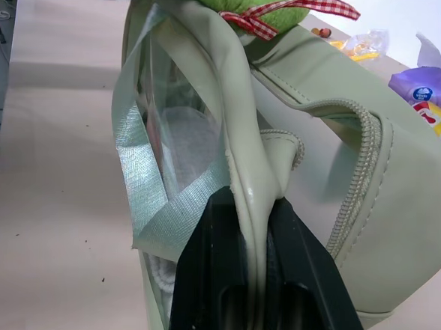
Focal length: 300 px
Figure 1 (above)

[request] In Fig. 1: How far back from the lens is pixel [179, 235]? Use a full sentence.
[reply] Looking through the camera, pixel [179, 235] is about 0.111 m away.
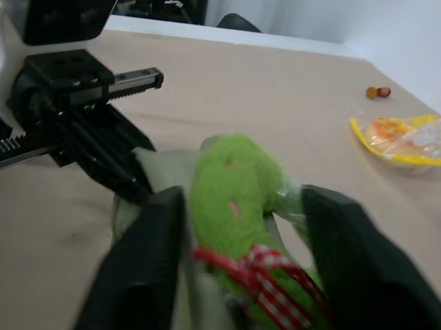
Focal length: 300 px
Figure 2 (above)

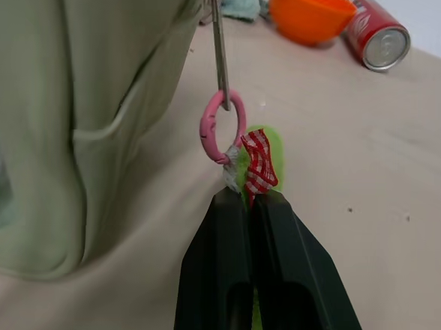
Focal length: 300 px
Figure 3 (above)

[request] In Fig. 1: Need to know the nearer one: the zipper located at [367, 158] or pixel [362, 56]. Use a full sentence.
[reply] Looking at the zipper located at [367, 158] and pixel [362, 56], what sits nearer the lens is the zipper located at [367, 158].
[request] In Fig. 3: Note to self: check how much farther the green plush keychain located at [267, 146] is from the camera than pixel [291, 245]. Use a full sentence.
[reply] The distance from the camera to the green plush keychain located at [267, 146] exceeds that to pixel [291, 245] by 0.029 m.
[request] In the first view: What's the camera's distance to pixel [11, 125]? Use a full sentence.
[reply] Looking through the camera, pixel [11, 125] is about 0.293 m away.
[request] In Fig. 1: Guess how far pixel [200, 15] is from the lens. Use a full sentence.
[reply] Along the camera's viewing axis, pixel [200, 15] is 0.123 m out.
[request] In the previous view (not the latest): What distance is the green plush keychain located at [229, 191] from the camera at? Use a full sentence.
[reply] The photo places the green plush keychain located at [229, 191] at a depth of 0.099 m.
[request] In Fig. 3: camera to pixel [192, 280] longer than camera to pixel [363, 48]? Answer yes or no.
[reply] no
